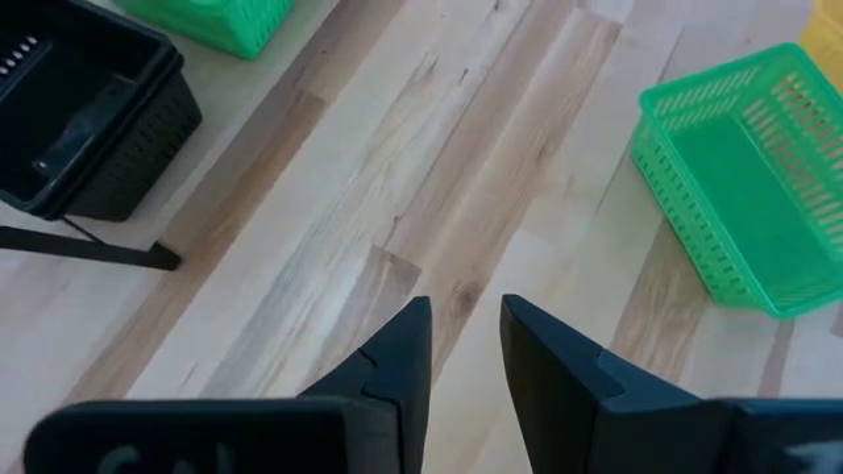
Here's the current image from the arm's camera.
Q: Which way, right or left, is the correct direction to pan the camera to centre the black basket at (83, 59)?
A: Left.
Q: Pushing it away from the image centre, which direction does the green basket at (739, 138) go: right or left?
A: Right.
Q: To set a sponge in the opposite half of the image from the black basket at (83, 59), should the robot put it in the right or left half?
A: Right.
